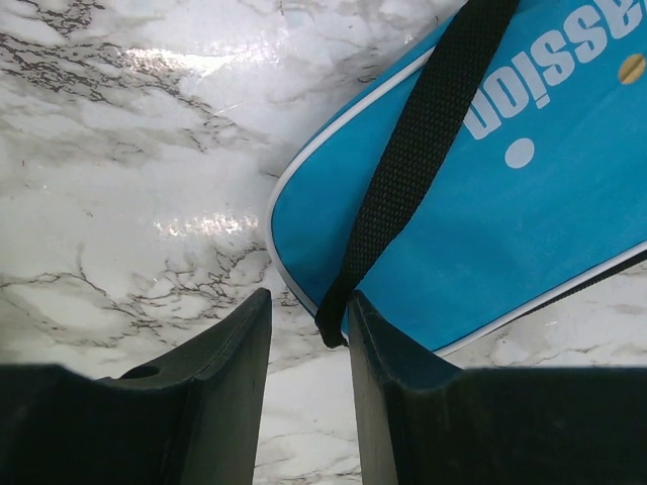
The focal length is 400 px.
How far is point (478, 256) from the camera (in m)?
0.145
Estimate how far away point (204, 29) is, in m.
0.148
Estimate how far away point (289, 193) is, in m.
0.145
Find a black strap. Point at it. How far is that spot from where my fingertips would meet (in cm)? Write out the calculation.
Where the fingertips would meet: at (309, 297), depth ~ 14.9 cm
Black strap: at (437, 106), depth ~ 12.6 cm
Ahead = object depth - fingertip depth = 12.6 - 14.9 = -2.3 cm
Right of the fingertips ~ 4.2 cm
Down from the fingertips ~ -6.4 cm
Distance = sqrt(ahead**2 + right**2 + down**2) = sqrt((-2.3)**2 + 4.2**2 + (-6.4)**2) = 8.0 cm
